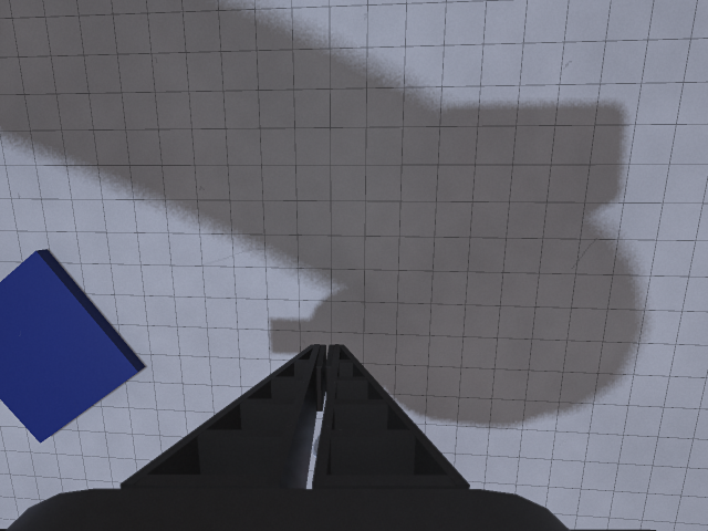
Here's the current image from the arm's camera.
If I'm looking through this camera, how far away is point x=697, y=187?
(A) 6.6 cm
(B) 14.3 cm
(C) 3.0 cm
B

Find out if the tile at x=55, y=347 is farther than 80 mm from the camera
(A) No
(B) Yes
B

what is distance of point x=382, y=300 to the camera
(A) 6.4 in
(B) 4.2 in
A

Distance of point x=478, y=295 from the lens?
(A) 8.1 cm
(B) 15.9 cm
B

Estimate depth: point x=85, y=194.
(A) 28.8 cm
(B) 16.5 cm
B

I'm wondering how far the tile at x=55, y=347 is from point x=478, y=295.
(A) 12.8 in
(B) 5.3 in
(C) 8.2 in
C

